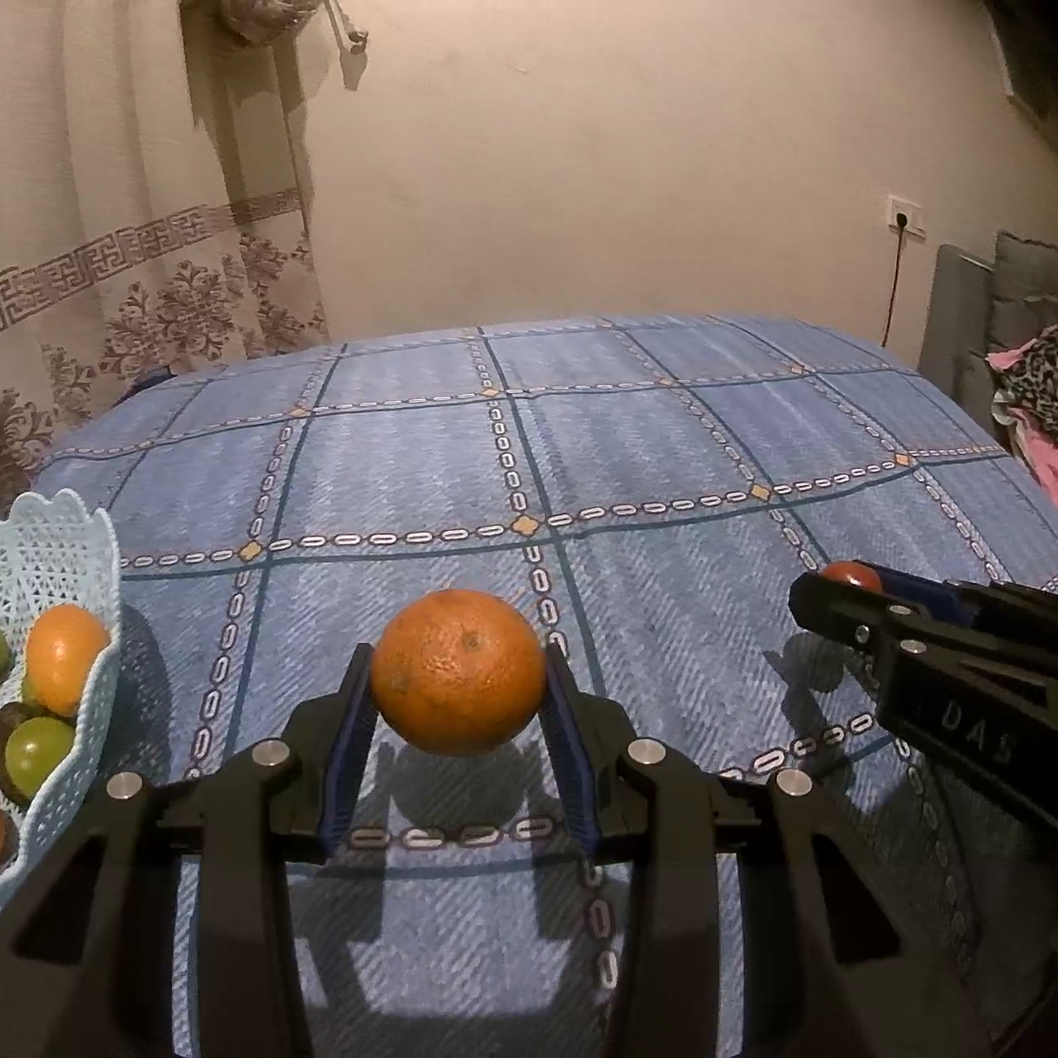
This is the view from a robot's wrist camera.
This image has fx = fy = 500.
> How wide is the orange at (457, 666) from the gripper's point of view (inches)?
A gripper closing on the orange at (457, 666) needs an opening of about 1.5 inches.
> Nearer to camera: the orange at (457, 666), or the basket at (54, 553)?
Between the basket at (54, 553) and the orange at (457, 666), the nearer to the camera turns out to be the orange.
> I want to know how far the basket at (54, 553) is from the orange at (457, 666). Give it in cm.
Between the basket at (54, 553) and the orange at (457, 666), the distance is 21.4 centimeters.
